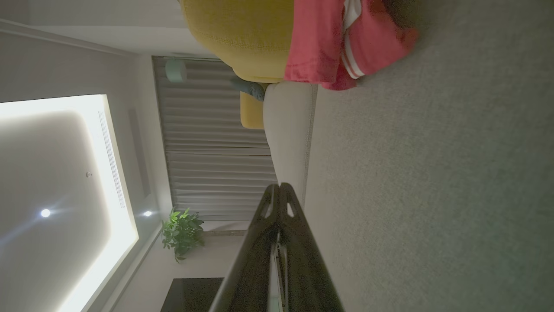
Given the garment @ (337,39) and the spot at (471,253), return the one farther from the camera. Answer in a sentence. Given the garment @ (337,39) and the spot at (471,253), the farther one from the lens is the garment @ (337,39).
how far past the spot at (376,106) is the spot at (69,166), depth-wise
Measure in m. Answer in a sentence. Compared with the spot at (376,106), the spot at (69,166) is farther from the lens by 1.980 metres.
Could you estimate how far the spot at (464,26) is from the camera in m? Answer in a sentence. In this image, the depth of the spot at (464,26) is roughly 0.113 metres.
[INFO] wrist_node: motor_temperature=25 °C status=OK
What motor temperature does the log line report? The log line reports a motor temperature of 25 °C.
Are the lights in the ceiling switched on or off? Switched on
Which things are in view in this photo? The photo shows a red and white cloth item, yellow cushions, a grey upholstered surface, grey curtains, a green plant, a dark screen-like panel, ceiling lights and a dark gripper.
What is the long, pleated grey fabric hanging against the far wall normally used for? It is normally used to cover a window in order to block light and provide privacy.
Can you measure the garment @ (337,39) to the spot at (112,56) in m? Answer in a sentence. The garment @ (337,39) and the spot at (112,56) sit about 3.726 metres from each other.
